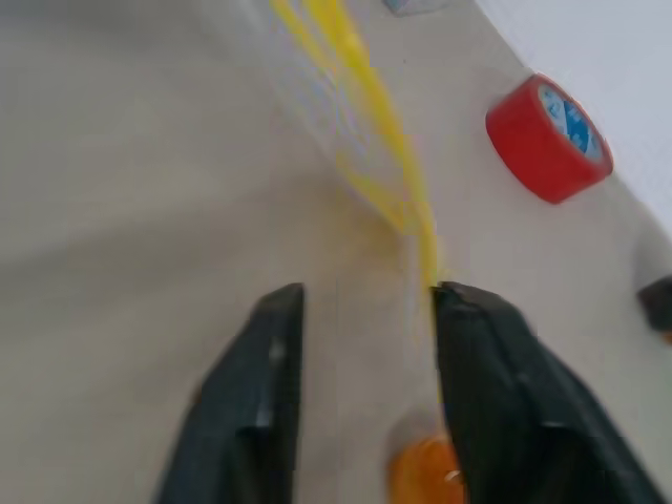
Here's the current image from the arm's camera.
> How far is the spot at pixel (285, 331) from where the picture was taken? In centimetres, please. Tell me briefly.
Seen from the camera, the spot at pixel (285, 331) lies at a depth of 7.3 centimetres.
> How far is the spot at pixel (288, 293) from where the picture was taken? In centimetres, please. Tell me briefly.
Seen from the camera, the spot at pixel (288, 293) lies at a depth of 8.9 centimetres.
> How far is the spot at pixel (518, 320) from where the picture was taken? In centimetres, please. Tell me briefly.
Seen from the camera, the spot at pixel (518, 320) lies at a depth of 7.1 centimetres.
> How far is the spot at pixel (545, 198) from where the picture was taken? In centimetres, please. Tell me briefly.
Seen from the camera, the spot at pixel (545, 198) lies at a depth of 37.5 centimetres.
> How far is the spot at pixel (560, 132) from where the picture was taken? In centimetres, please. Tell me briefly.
Seen from the camera, the spot at pixel (560, 132) lies at a depth of 34.2 centimetres.
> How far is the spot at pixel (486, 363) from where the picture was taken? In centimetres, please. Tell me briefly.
Seen from the camera, the spot at pixel (486, 363) lies at a depth of 6.5 centimetres.
